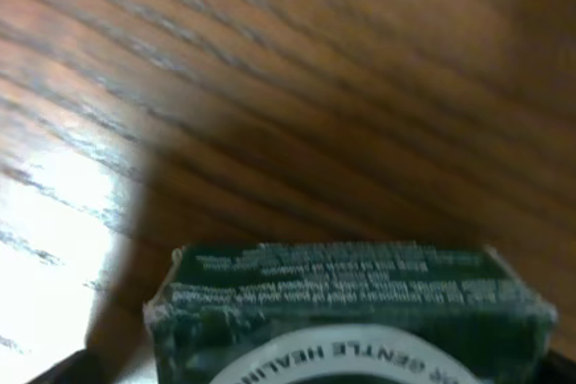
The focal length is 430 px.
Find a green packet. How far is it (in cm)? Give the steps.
Position in the image: (350, 350)
Endpoints: (156, 351), (546, 351)
Span in the image = 546 - 156 = 390 px
Real span ≈ 6.1 cm
Depth = focal length · real span / span in the image = 430 · 6.1 / 390 = 6.7 cm
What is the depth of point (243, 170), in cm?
8.0
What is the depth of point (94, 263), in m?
0.087
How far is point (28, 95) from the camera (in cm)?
7.5
